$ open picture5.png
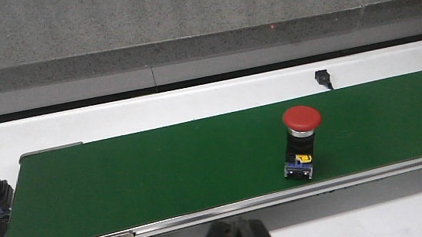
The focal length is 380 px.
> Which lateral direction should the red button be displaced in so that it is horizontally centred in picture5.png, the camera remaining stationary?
left
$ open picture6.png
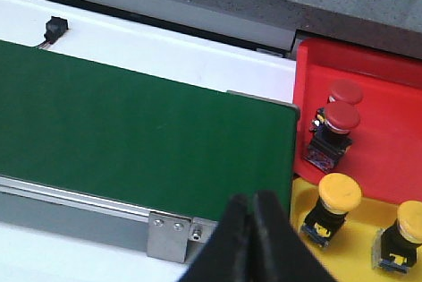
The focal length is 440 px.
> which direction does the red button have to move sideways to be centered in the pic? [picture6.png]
left
